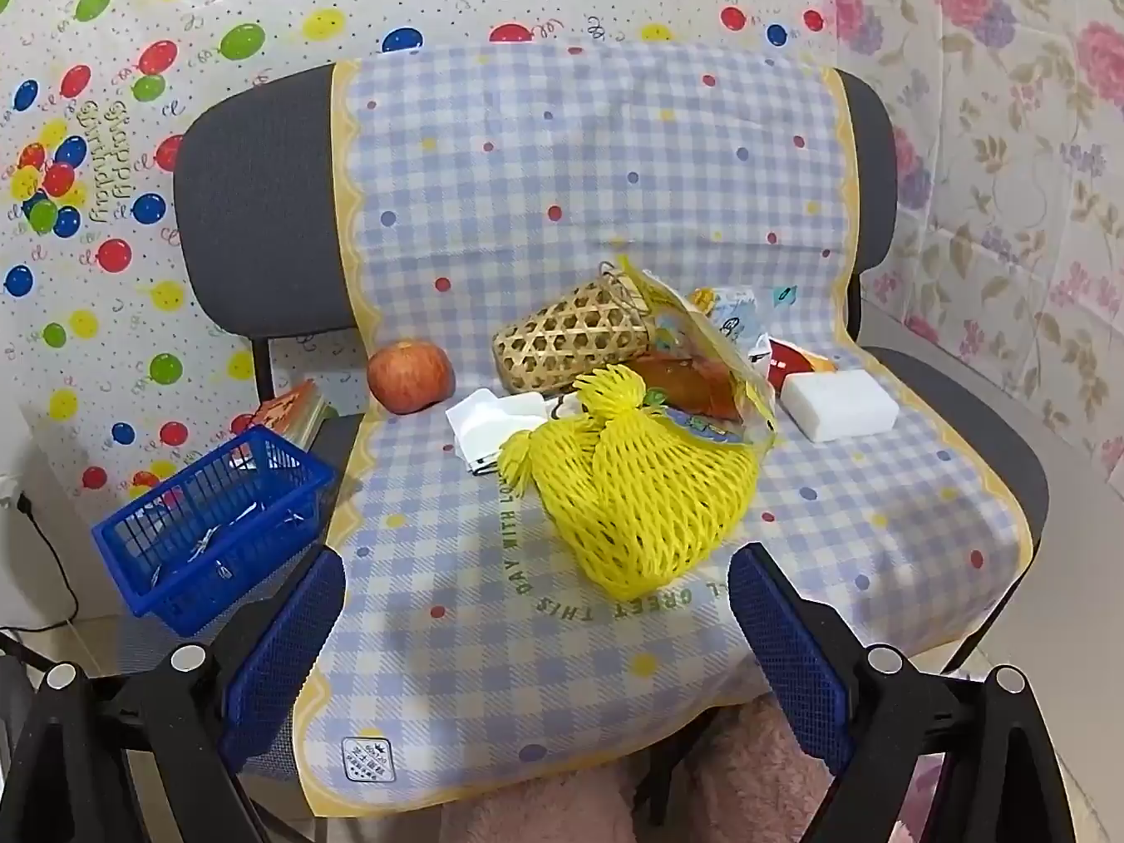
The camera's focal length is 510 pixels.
Question: If I stand where the camera is, which way do I move my hand to go from the white sponge block at pixel [841, 403] to the apple, right or left?
[a] right
[b] left
Answer: [b] left

Question: With pixel x growing to the right, is the x of the white sponge block at pixel [841, 403] minus the x of the apple positive or negative?
[a] positive
[b] negative
Answer: [a] positive

